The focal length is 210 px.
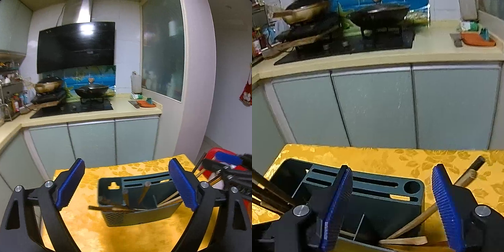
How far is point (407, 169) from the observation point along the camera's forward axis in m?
0.47

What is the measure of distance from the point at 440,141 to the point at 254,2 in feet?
5.00

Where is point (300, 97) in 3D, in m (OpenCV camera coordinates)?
(-0.400, -0.142, 1.038)

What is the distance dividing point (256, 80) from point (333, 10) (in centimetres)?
69.1

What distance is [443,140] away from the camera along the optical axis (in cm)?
103.8

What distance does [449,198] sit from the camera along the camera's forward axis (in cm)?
8.5

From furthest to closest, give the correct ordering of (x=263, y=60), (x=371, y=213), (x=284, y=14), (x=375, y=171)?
(x=263, y=60), (x=284, y=14), (x=375, y=171), (x=371, y=213)

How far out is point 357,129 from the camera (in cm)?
109.0

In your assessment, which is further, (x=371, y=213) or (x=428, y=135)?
(x=428, y=135)

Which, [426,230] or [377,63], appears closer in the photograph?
[426,230]

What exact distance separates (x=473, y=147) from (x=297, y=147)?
858 mm

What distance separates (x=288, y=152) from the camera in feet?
1.90

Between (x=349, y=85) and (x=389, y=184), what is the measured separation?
0.76m

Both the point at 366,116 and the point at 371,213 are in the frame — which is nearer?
the point at 371,213

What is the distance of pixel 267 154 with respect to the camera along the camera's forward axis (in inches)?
43.43

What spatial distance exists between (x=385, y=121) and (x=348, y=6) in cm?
81.8

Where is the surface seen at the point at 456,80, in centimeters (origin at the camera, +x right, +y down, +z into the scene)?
(32.5, -19.1, 83.2)

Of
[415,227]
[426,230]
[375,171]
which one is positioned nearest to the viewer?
[415,227]

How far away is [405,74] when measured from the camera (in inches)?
33.98

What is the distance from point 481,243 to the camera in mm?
60

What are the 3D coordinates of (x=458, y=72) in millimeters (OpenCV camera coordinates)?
(330, -220, 810)

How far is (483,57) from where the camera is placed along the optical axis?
74.4 centimetres

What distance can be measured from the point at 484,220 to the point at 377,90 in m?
0.89
